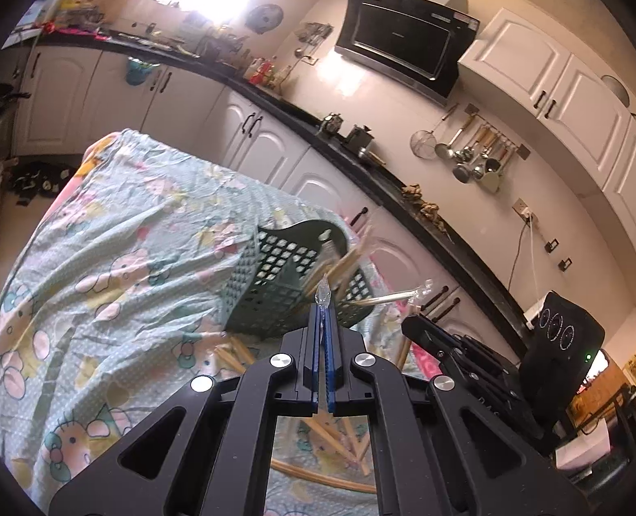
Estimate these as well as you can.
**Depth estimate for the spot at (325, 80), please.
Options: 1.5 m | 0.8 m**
1.5 m

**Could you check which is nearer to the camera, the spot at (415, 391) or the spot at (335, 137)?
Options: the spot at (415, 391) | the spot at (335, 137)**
the spot at (415, 391)

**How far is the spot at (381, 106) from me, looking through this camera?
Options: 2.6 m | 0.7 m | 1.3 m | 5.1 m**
1.3 m

